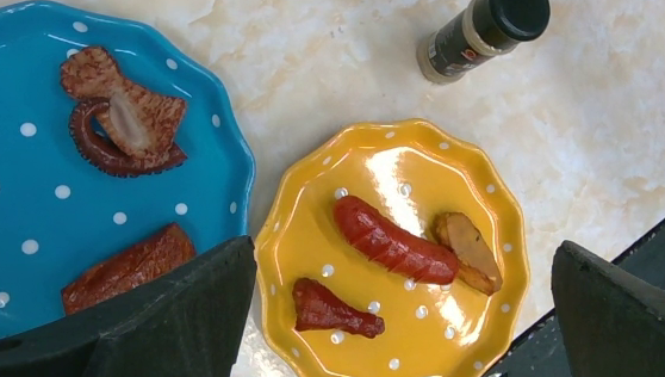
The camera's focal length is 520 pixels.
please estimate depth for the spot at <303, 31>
35.7 cm
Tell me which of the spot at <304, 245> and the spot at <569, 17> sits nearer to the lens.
the spot at <304, 245>
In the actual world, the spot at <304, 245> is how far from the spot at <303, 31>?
14.5 cm
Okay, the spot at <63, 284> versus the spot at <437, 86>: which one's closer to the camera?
the spot at <63, 284>
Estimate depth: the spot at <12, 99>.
30.3 cm
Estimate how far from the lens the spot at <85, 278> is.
29.4 cm
